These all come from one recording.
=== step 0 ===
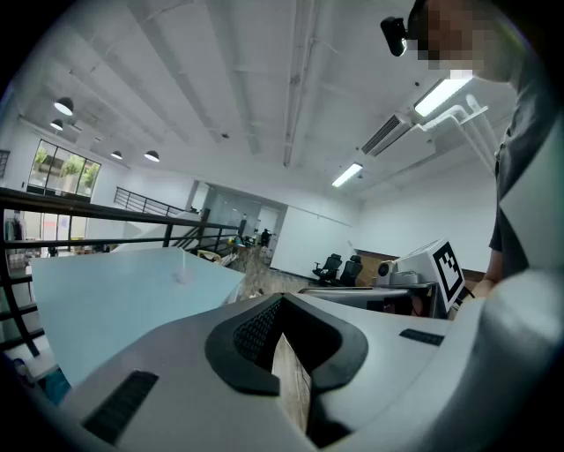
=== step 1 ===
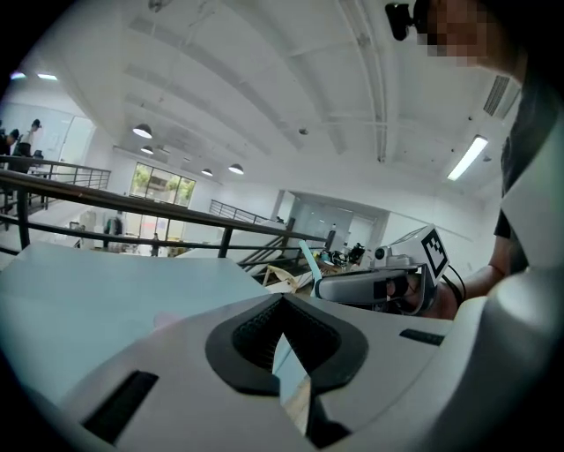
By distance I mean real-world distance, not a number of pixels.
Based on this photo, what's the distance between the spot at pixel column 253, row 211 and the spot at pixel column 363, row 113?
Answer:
~4.84 metres
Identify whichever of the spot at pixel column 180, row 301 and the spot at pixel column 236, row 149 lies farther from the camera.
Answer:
the spot at pixel column 236, row 149
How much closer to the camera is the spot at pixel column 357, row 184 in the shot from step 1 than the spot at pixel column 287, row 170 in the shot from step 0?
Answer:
1.12 metres
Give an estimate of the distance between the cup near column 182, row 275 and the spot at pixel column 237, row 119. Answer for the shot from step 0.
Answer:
~3.93 metres
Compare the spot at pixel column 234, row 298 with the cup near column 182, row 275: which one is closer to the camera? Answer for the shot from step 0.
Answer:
the cup near column 182, row 275
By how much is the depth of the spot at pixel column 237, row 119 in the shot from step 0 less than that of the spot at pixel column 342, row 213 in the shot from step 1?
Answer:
1.92 metres
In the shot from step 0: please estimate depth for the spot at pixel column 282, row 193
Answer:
~4.29 metres
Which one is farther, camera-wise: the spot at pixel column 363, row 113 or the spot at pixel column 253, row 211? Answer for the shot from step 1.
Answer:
the spot at pixel column 253, row 211
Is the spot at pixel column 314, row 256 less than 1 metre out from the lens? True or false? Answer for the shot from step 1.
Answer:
false
